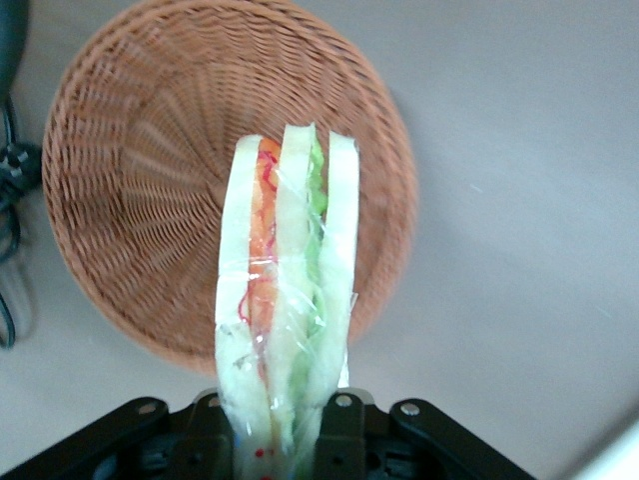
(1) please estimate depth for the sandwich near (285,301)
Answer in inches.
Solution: Roughly 4.7 in.
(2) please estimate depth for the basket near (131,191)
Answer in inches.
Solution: Roughly 13.6 in.
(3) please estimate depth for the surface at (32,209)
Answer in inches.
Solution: Roughly 14.9 in.
